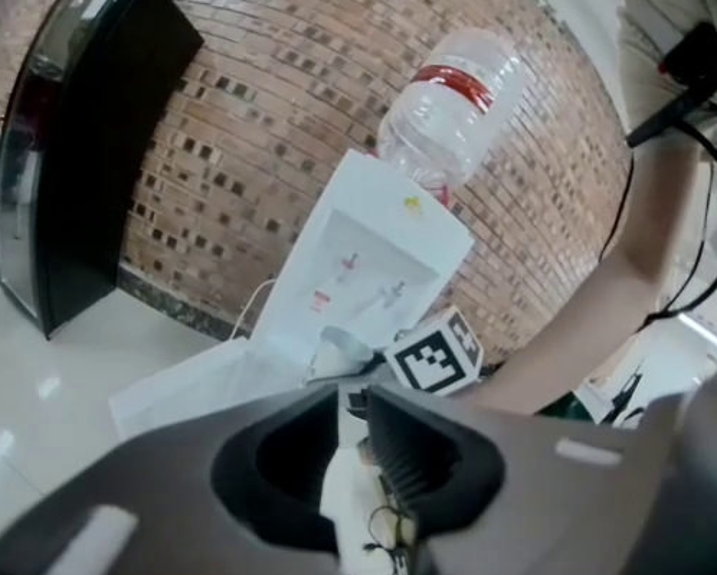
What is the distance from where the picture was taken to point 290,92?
0.54 metres

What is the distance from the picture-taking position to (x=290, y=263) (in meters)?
0.37

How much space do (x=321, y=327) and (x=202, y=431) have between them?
413 millimetres

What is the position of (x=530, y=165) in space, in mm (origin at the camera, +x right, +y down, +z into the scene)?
(786, -547, 764)

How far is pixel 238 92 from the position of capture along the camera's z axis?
0.51 m

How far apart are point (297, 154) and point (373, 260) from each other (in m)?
0.51

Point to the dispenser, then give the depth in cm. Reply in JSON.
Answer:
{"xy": [353, 264], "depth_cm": 38.6}

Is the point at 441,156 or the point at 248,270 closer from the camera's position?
the point at 441,156

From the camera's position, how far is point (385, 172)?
328 millimetres

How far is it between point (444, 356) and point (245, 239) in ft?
2.47

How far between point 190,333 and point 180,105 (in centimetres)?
88.2

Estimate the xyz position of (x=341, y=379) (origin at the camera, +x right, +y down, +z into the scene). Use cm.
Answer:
(-1.8, 10.7, 24.0)

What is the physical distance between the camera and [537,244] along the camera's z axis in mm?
940

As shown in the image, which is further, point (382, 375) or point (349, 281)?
point (349, 281)

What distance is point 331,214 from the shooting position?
1.132 feet

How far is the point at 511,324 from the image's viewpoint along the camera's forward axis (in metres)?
1.13

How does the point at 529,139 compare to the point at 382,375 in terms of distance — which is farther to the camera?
the point at 529,139

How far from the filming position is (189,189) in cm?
60.0
